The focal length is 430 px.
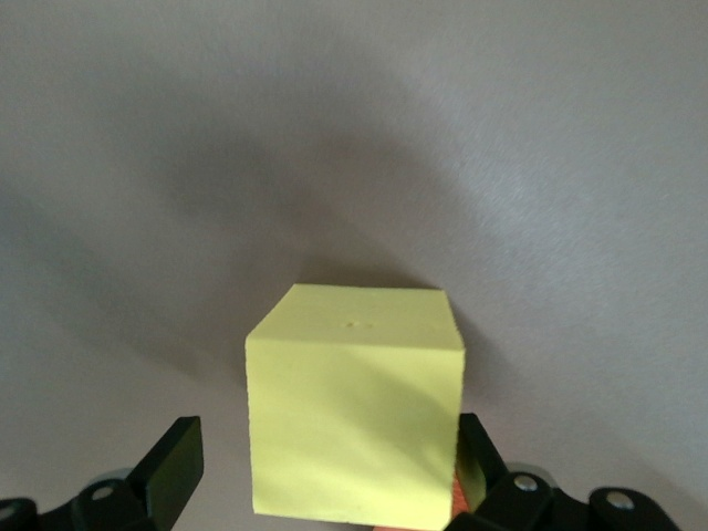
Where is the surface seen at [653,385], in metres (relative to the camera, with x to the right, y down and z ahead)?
(0.121, 0.048, 0.173)

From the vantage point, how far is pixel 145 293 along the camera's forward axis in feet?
0.61

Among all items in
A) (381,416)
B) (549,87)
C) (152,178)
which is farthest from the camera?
(152,178)

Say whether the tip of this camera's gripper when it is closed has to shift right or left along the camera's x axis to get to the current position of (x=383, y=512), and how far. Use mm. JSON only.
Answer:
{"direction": "right", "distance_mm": 19}

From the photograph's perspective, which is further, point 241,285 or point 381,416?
point 241,285

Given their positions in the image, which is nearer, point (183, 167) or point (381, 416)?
point (381, 416)

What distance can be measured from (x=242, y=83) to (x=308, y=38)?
1.17 inches

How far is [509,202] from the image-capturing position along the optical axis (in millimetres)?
162

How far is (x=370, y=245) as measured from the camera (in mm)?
171

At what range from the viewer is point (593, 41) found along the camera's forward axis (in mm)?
148

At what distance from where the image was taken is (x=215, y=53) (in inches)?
6.30

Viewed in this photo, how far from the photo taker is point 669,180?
155 mm

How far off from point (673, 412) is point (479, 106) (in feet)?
0.48

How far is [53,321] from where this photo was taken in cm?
19.2

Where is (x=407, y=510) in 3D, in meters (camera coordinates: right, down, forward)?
(0.016, 0.075, 0.132)

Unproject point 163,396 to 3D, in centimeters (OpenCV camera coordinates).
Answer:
(-8.9, 5.9, 19.6)

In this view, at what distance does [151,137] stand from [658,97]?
190 millimetres

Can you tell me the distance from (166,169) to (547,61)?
0.490 ft

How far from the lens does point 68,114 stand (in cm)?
17.0

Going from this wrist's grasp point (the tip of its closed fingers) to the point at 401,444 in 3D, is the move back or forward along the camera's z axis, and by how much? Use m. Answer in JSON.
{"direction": "back", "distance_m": 0.037}

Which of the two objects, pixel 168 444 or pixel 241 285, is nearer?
pixel 168 444

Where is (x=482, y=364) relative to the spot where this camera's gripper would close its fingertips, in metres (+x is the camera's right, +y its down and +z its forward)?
(0.063, -0.019, 0.014)

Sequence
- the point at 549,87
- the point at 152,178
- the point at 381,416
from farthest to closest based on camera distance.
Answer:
the point at 152,178 > the point at 549,87 > the point at 381,416

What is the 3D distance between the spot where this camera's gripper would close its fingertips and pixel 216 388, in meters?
0.06

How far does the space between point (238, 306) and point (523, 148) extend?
0.426 feet

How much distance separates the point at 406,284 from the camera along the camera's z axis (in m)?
0.17

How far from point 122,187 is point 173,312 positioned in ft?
0.18
